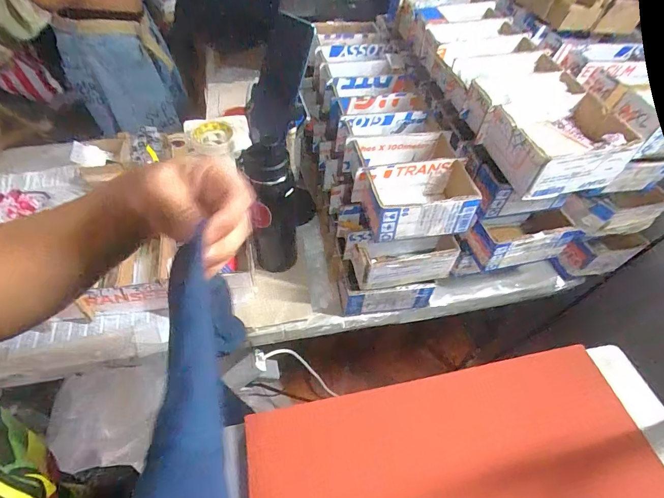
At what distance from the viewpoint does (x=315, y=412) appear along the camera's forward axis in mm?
459

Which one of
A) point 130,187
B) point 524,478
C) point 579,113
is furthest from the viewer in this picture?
point 579,113

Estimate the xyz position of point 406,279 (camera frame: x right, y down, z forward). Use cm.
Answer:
(12.1, 4.9, 62.5)

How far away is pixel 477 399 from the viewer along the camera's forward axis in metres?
0.46

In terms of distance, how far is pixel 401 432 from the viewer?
440 millimetres

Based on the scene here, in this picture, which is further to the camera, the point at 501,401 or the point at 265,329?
the point at 265,329

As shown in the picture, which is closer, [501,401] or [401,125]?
[501,401]

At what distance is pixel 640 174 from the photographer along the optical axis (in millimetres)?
629

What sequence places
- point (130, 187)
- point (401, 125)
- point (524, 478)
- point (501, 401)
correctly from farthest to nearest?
1. point (401, 125)
2. point (501, 401)
3. point (524, 478)
4. point (130, 187)

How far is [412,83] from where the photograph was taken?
0.77 m

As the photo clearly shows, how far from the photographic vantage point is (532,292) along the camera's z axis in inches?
30.03

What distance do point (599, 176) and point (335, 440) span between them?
51.3 centimetres

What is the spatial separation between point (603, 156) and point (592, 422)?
1.128 feet

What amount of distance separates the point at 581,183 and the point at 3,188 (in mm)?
1129

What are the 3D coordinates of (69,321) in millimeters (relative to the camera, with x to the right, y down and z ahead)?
(-445, 124, 651)

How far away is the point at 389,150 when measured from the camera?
66.1 cm

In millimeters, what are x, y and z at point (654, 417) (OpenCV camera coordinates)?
(405, 212, 482)

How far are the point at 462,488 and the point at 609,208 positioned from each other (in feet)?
1.74

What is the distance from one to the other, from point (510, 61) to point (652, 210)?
374 mm

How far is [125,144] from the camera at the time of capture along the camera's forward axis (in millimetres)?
905

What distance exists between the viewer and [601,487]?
16.31 inches

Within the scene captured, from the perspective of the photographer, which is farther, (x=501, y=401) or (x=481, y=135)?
(x=481, y=135)

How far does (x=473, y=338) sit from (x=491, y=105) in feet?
1.97
